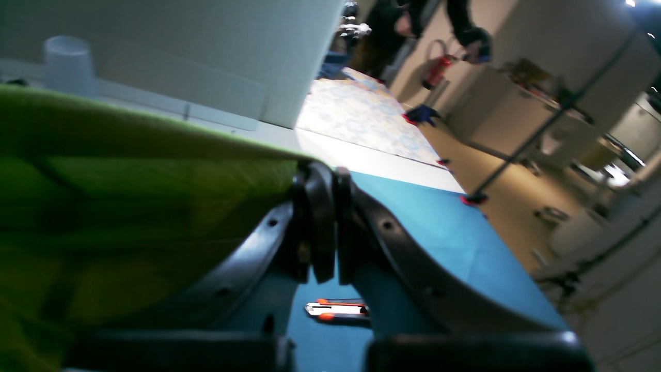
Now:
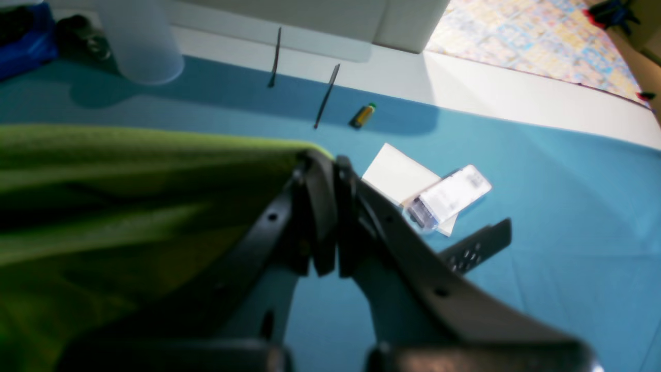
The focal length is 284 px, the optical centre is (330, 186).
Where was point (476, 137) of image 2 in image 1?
hidden
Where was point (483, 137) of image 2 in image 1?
hidden
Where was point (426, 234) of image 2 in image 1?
hidden
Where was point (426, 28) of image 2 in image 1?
[295, 113]
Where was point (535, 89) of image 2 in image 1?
[370, 156]
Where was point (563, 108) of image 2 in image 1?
[388, 167]
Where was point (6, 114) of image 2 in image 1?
out of view
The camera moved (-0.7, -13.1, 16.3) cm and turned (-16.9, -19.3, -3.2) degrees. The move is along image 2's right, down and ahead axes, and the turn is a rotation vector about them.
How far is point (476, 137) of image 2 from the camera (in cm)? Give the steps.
Same point in image 1: hidden, so can't triangulate
Estimated depth ~ 47.8 cm
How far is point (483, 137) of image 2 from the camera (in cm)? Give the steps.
Same point in image 1: hidden, so can't triangulate
Estimated depth ~ 48.2 cm
